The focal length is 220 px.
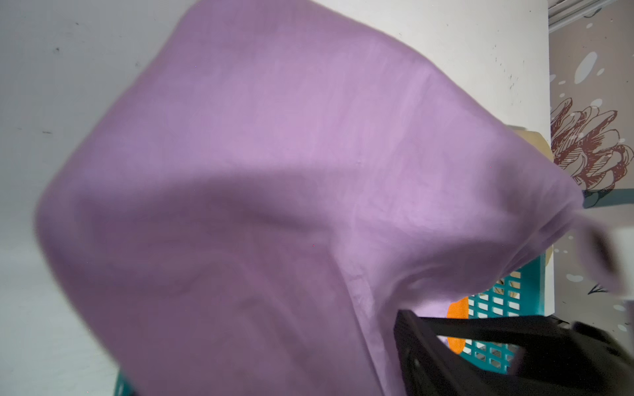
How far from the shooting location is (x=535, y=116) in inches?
19.48

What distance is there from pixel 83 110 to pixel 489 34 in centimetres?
59.7

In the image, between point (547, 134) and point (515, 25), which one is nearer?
point (515, 25)

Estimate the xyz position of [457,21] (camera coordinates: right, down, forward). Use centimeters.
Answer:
(23.6, -26.6, 36.4)

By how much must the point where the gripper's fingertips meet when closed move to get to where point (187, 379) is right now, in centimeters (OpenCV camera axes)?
(-3.8, 0.1, -3.0)

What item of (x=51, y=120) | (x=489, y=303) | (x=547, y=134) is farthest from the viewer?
(x=547, y=134)

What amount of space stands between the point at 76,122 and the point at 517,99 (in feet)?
2.204

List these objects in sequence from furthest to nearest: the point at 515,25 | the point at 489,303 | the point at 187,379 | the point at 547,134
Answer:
the point at 547,134 > the point at 515,25 > the point at 489,303 > the point at 187,379

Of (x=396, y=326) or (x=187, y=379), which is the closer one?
(x=187, y=379)

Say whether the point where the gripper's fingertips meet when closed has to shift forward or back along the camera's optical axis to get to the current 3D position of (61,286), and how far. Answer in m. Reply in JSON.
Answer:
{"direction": "forward", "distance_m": 0.048}

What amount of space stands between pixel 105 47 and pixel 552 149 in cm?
88.1

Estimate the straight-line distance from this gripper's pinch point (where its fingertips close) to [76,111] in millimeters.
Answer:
196

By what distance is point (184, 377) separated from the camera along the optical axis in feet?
0.210

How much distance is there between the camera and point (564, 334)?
0.410ft

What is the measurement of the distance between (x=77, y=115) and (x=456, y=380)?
0.235m

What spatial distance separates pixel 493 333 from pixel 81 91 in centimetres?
29.9

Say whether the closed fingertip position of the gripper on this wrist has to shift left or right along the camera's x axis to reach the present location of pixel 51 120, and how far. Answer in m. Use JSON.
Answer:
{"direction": "left", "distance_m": 0.169}

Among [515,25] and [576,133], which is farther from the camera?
[576,133]

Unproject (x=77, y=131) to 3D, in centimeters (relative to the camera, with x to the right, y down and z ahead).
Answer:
(-15.7, -3.9, 14.7)

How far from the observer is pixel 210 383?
3.14 inches

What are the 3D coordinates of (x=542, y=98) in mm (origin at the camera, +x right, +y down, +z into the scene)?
(531, -209, 514)

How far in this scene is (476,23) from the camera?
39.3 centimetres

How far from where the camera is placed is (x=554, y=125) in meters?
0.577

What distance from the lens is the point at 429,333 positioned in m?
0.077

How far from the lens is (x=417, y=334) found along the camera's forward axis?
7.8 cm

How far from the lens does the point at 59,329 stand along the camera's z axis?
0.143m

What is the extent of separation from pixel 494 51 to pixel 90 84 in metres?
0.594
